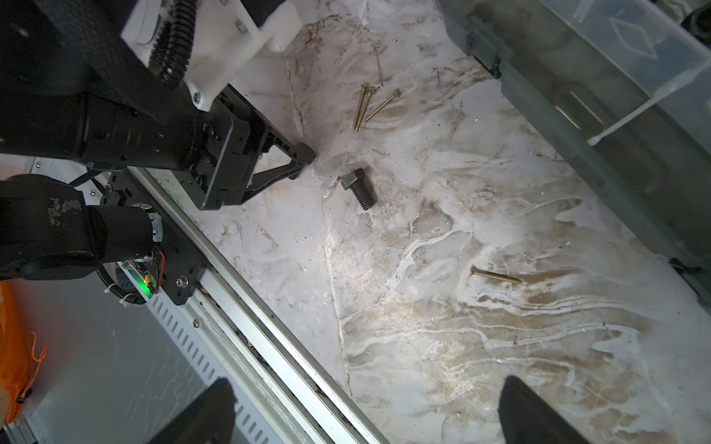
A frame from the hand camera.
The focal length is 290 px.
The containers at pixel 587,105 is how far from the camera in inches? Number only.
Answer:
8.2
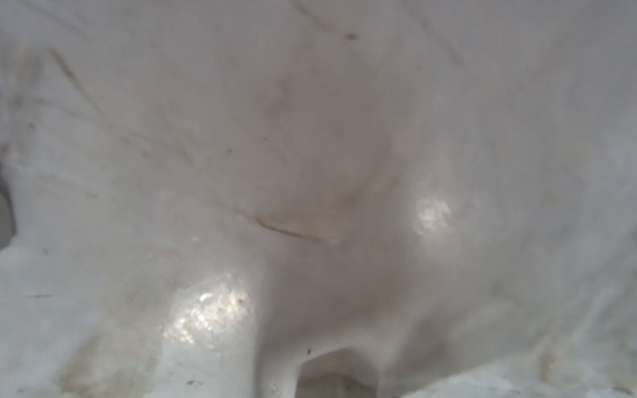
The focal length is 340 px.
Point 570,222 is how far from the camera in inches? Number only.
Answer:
3.1
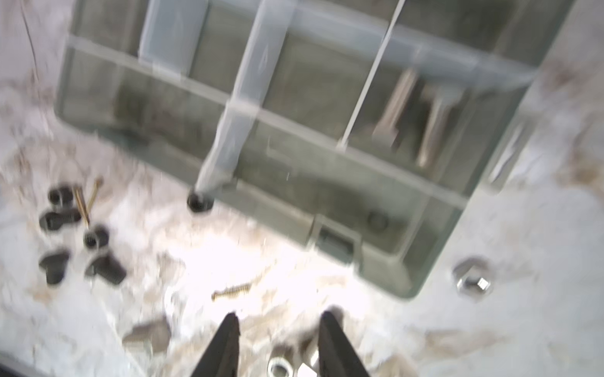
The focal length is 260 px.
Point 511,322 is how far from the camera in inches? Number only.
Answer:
8.1
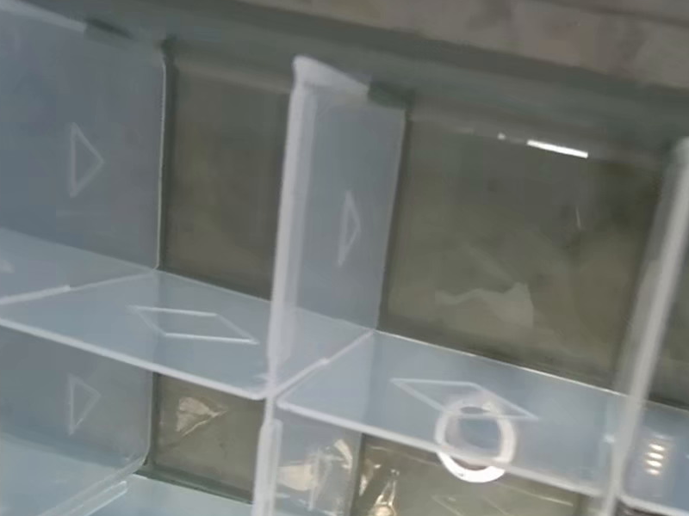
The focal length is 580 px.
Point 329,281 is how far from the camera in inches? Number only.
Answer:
5.5
